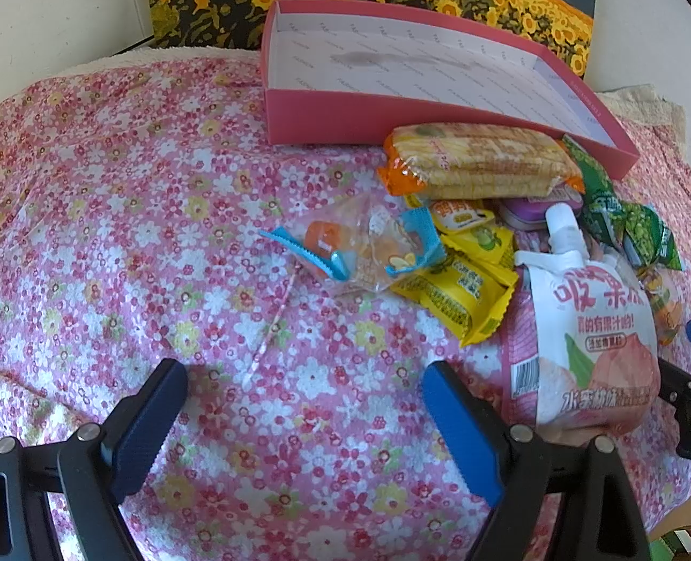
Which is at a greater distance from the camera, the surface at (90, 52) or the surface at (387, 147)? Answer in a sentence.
Given the surface at (90, 52) and the surface at (387, 147), the farther one from the lens is the surface at (90, 52).

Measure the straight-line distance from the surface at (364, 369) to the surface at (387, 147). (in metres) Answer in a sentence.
The vector from the surface at (364, 369) to the surface at (387, 147) has a length of 0.093 metres.

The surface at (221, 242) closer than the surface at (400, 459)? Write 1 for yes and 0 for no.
0

